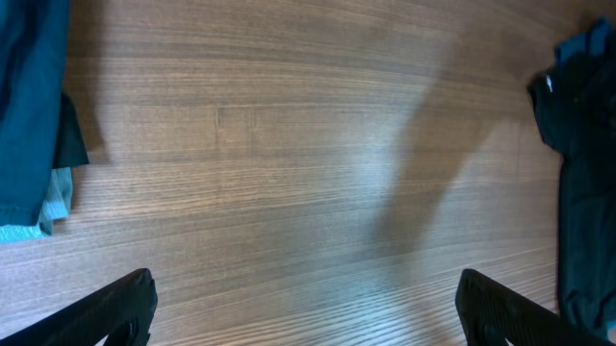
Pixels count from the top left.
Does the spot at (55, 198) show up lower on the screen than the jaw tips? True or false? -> False
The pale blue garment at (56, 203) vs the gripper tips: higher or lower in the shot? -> Higher
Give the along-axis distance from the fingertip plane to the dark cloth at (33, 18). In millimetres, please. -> ~153 millimetres
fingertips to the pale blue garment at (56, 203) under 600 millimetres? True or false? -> True
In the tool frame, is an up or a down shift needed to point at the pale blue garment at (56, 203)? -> Down
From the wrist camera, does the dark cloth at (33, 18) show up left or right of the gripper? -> Left
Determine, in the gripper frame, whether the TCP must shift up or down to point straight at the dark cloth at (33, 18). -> Up
